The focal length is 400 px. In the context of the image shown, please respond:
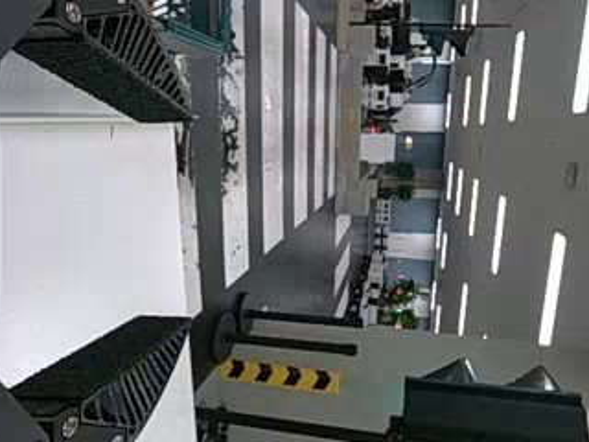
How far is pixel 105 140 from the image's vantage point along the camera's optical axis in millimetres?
507

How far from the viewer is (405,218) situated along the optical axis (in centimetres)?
1128.9

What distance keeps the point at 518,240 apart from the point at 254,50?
4.179 metres

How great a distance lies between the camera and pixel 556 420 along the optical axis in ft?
4.866

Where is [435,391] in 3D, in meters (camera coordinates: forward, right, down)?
(1.635, 0.596, 0.722)

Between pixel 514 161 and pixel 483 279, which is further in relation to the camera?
pixel 483 279

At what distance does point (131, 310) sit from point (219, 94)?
2065 millimetres

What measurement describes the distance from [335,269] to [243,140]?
4.763 meters

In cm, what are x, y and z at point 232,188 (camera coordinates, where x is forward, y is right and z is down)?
(268.7, -39.8, -21.3)

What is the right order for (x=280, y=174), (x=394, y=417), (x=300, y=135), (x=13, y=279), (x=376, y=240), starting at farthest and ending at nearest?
(x=376, y=240), (x=300, y=135), (x=280, y=174), (x=394, y=417), (x=13, y=279)

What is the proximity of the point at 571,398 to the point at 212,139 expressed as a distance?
217.4 centimetres

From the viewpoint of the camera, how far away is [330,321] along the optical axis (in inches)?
111.84

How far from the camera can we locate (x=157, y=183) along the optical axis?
2.010 ft

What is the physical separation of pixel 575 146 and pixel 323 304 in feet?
12.916

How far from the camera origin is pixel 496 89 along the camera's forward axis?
6891mm

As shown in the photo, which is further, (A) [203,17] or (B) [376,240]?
(B) [376,240]

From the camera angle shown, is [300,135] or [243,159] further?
[300,135]

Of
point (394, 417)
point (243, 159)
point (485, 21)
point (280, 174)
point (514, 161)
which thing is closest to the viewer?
point (394, 417)

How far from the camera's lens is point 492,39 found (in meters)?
7.215

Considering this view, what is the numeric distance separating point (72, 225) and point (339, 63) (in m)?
6.306

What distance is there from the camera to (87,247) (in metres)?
0.490

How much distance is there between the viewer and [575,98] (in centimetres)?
349.6

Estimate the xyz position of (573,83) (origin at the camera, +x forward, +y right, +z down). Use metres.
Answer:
(3.642, 2.734, -1.349)
